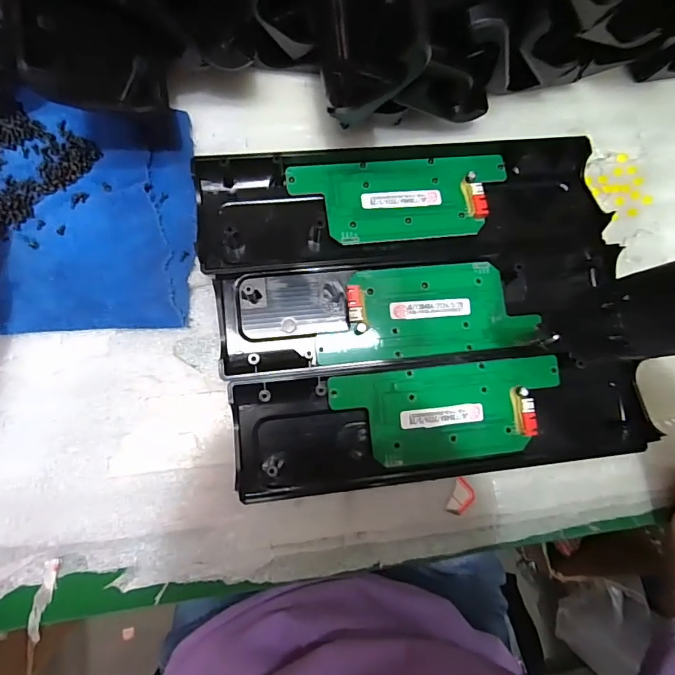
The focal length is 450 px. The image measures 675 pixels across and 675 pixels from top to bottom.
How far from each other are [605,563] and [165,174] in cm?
95.3

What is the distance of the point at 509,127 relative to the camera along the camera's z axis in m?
0.303

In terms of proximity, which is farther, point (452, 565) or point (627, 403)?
point (452, 565)

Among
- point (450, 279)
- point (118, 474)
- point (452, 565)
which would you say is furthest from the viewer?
point (452, 565)

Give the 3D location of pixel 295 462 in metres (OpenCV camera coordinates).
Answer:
(-0.024, 0.072, 0.259)

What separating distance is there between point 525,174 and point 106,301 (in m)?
0.271

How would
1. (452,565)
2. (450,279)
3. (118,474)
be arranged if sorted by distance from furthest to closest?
(452,565)
(450,279)
(118,474)

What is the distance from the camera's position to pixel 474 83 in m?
0.272

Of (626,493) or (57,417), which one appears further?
(626,493)

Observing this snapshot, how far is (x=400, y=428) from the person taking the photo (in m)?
0.259

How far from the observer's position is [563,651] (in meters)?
0.984

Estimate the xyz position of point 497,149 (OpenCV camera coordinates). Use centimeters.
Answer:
(10.3, -12.1, 29.1)

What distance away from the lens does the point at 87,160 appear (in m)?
0.266

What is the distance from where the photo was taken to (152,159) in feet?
0.885

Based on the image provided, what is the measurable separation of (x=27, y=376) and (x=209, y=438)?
0.107m

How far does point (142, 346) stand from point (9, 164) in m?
0.132

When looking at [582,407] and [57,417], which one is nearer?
[57,417]

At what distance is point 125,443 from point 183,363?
5.3cm

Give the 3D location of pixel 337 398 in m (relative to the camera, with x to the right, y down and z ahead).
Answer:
(0.000, 0.034, 0.256)

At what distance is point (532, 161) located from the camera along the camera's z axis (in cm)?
29.2

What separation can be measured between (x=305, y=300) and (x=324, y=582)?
10.62 inches

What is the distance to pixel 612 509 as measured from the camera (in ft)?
0.929

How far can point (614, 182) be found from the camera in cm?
30.5
